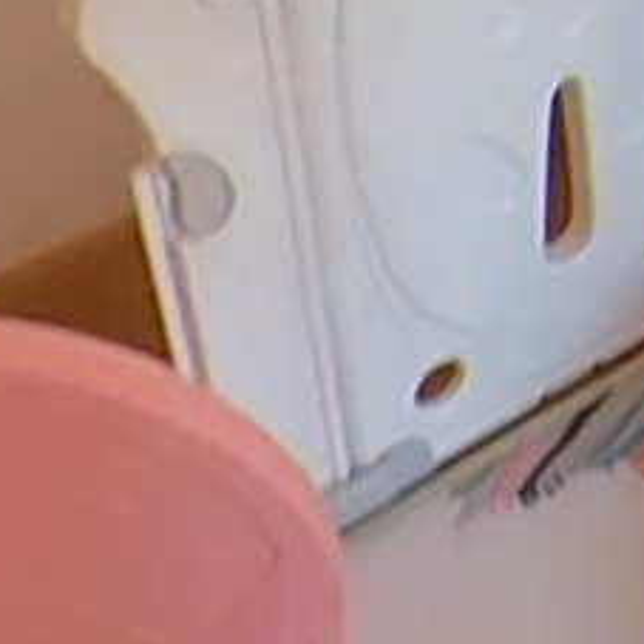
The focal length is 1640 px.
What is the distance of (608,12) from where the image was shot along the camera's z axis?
111.8 centimetres

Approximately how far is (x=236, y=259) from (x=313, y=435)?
7.64 inches

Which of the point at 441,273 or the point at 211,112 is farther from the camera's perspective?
the point at 441,273

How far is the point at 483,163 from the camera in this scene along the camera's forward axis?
1138 millimetres

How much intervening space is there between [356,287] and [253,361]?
93 mm

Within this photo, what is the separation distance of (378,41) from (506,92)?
0.134 meters

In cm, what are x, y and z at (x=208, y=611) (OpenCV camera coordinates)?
(-5.2, 13.3, 78.2)

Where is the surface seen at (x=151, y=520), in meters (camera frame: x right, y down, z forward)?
(-0.073, 0.086, 0.732)

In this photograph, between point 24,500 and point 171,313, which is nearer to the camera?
point 24,500

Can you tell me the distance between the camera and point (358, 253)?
44.27 inches

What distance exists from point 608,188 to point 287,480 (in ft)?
1.884

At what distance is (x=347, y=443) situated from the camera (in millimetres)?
1202

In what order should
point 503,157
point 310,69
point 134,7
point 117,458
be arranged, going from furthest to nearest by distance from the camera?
point 503,157 > point 310,69 > point 134,7 > point 117,458

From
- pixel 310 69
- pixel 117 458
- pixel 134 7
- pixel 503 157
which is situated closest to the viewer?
pixel 117 458

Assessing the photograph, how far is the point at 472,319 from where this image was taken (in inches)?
47.86

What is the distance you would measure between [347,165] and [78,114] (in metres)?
0.251

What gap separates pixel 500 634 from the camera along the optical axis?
112.8 cm

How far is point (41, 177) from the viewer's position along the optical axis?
4.134ft

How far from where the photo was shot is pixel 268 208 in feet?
3.369

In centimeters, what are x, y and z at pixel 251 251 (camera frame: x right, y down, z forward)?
(-4.4, -4.5, 104.0)

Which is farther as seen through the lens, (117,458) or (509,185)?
(509,185)

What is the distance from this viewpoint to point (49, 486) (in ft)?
2.332

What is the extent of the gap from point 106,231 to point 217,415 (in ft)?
2.053
